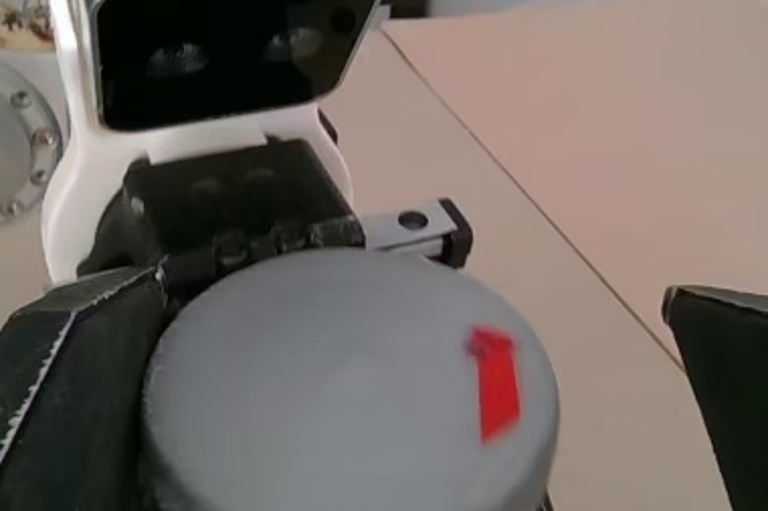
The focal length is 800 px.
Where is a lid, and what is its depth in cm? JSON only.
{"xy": [344, 398], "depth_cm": 8.5}
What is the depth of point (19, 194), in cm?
20.0
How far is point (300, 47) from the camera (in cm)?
12.1
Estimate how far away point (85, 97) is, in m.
0.128
